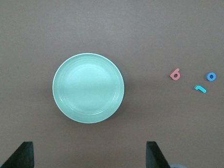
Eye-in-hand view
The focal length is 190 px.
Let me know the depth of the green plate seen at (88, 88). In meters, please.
0.548 meters

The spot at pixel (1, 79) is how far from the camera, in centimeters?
53.5 centimeters

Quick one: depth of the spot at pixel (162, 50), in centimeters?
54.3 centimeters

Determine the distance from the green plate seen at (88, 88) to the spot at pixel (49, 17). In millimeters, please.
229 millimeters

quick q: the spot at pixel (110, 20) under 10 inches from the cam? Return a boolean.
False

